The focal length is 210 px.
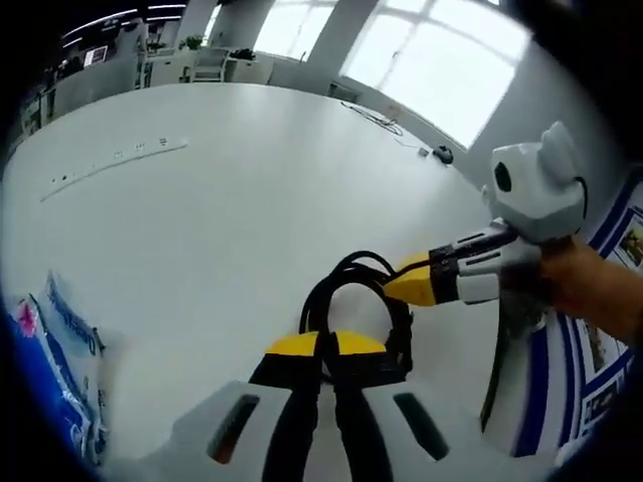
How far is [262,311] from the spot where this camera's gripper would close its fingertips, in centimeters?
6.0

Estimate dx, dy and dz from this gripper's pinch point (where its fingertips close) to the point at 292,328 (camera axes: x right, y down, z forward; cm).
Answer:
(-2.5, 2.3, 3.5)

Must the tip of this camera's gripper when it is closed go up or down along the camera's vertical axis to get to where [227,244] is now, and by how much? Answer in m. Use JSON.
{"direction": "up", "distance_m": 0.045}

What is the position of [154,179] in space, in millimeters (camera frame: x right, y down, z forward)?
(-217, -75, 192)

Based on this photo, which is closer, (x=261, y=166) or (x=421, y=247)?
(x=261, y=166)

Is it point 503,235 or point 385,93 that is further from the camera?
point 385,93

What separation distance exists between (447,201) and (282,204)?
540 millimetres

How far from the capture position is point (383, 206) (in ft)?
1.174

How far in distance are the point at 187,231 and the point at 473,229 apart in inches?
26.70

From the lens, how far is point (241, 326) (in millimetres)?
142

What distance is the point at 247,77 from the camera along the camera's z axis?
7.304ft

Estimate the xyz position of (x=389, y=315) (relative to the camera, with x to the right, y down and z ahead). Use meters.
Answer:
(0.064, 0.079, 0.201)

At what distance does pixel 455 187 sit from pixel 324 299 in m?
0.910

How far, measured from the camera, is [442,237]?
382 millimetres

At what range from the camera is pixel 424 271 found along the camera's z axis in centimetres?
14.7

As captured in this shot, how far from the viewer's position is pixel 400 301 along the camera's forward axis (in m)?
0.177

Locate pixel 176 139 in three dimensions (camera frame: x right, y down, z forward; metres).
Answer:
(-0.255, -0.168, 0.261)

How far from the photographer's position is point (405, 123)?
181.4 cm

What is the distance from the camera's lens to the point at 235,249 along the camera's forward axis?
186 millimetres

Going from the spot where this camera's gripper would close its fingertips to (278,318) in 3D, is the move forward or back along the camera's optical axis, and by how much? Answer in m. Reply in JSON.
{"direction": "forward", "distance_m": 0.035}

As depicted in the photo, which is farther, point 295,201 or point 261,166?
point 261,166

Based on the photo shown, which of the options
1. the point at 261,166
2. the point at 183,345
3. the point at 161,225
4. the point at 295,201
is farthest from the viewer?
the point at 261,166

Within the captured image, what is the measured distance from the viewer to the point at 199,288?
146 millimetres

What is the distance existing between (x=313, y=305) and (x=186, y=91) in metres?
0.752

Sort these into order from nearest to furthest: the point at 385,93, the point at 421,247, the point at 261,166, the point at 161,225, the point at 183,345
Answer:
1. the point at 183,345
2. the point at 161,225
3. the point at 261,166
4. the point at 421,247
5. the point at 385,93

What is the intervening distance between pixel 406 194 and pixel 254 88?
2.439 ft

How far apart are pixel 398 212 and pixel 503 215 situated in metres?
0.234
